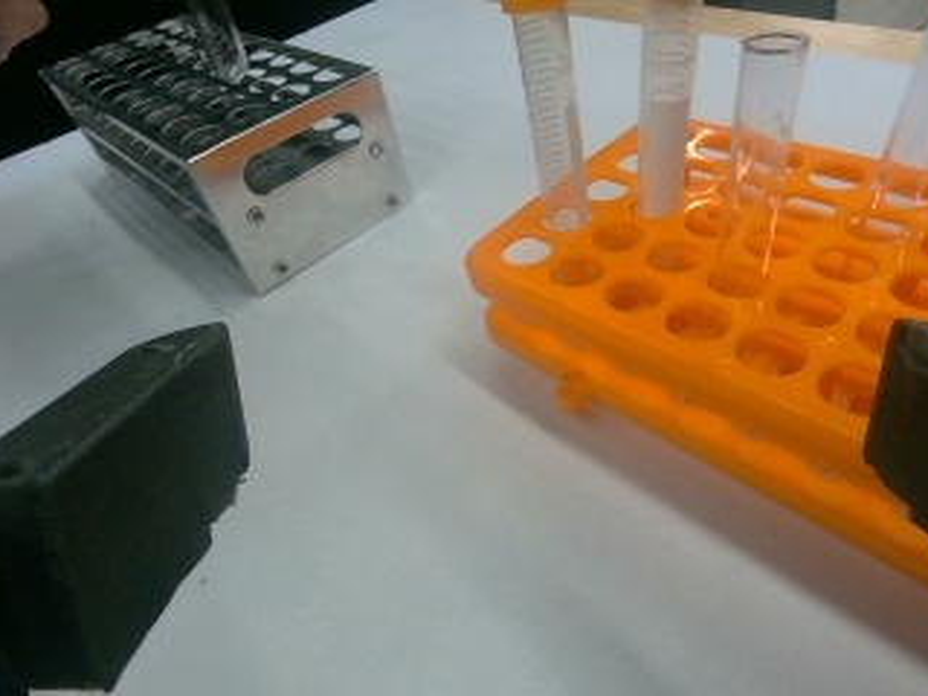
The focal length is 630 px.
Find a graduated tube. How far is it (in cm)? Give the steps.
Pixel: (662, 65)
Edges: (642, 106), (689, 110)
Apparent size = √((689 − 642)² + (110 − 106)²) = 47 px
Real size ≈ 1.4 cm
Depth = focal length × real size ÷ apparent size = 630 × 1.4 ÷ 47 = 18.8 cm
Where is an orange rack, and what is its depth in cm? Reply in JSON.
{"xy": [735, 363], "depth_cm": 16.7}
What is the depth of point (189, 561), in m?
0.075
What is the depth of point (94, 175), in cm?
45.0
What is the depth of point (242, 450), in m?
0.085
